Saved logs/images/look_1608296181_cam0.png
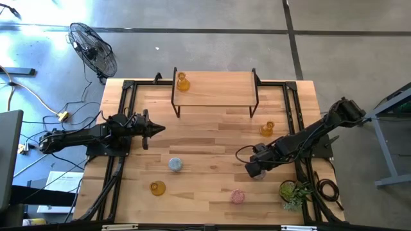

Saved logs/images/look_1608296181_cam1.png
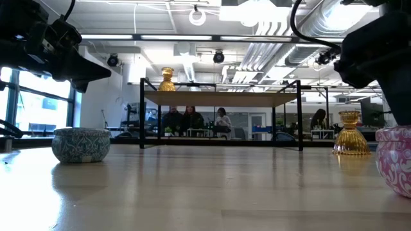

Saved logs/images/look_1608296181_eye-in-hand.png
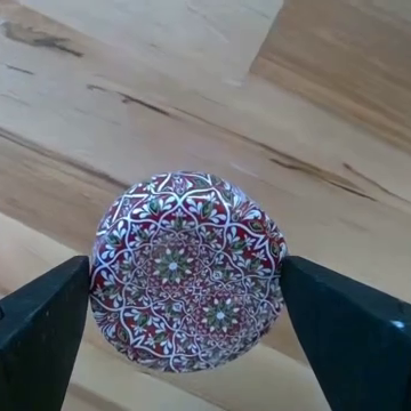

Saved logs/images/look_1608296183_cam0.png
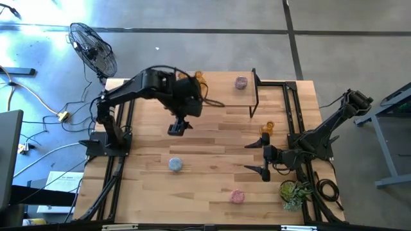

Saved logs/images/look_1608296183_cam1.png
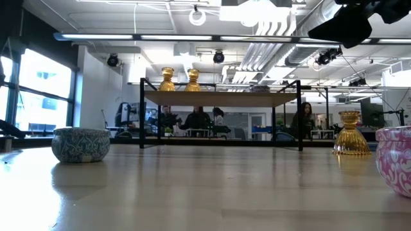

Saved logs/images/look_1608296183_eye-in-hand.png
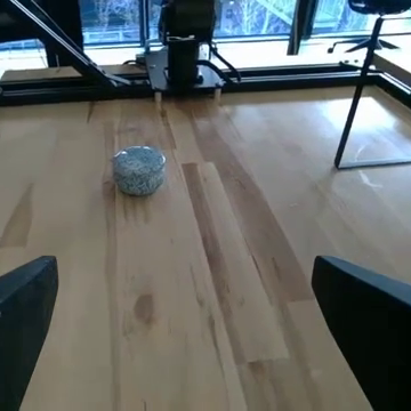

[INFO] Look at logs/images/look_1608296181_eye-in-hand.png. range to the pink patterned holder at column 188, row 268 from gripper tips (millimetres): 5
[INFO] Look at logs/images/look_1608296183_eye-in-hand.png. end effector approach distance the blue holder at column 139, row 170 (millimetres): 313
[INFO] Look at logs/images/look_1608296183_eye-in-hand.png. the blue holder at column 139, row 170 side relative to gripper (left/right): left
